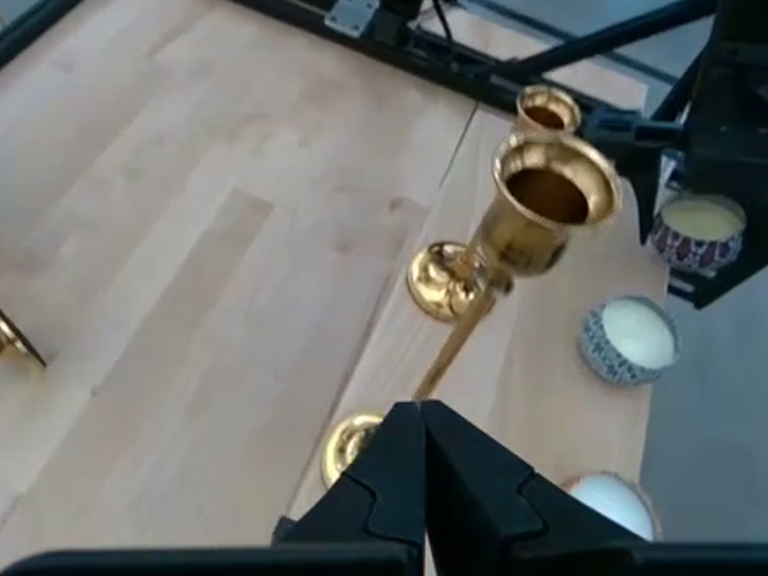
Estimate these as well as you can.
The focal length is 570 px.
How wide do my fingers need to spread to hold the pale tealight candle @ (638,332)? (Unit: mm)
~59 mm

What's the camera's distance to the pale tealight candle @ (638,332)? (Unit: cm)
~39.3 cm

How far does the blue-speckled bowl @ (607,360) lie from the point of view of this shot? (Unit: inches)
~14.8 in

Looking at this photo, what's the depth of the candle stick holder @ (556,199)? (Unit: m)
~0.142 m

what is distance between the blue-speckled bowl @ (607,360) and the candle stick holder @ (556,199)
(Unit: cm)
~26.7 cm

